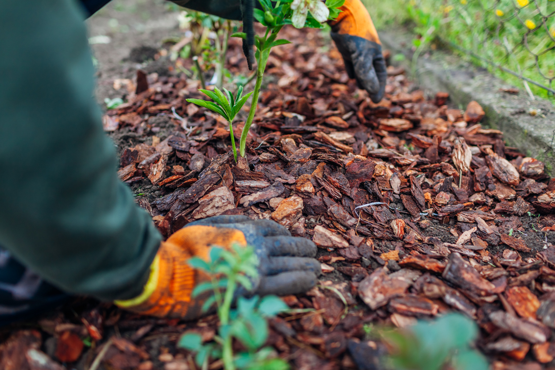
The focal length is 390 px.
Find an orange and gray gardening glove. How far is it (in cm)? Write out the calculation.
Location: (223, 232)
Edge pixels: (115, 302), (314, 245)
Size in pixels = √((314 - 115)² + (302 - 245)²) = 207 px
Physical size ≈ 22.9 cm
Distance from the camera = focal length · physical size / size in pixels = 390 · 22.9 / 207 = 43.1 cm
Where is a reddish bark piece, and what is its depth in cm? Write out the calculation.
Location: (386, 286)
Edge pixels: (360, 296), (419, 271)
Size in pixels = √((419 - 360)² + (296 - 271)²) = 64 px
Physical size ≈ 7.5 cm
Distance from the camera = focal length · physical size / size in pixels = 390 · 7.5 / 64 = 45.7 cm
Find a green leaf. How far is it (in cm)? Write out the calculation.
Location: (209, 106)
Edge pixels: (187, 98), (227, 114)
Size in pixels = √((227 - 187)² + (114 - 98)²) = 43 px
Physical size ≈ 5.7 cm
Distance from the camera = focal length · physical size / size in pixels = 390 · 5.7 / 43 = 51.7 cm
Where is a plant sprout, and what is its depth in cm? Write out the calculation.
Location: (224, 107)
Edge pixels: (214, 89), (236, 161)
Size in pixels = √((236 - 214)² + (161 - 89)²) = 75 px
Physical size ≈ 10.2 cm
Distance from the camera = focal length · physical size / size in pixels = 390 · 10.2 / 75 = 53.0 cm
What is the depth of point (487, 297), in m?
0.443
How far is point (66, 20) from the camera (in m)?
0.326
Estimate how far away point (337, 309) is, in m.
0.429
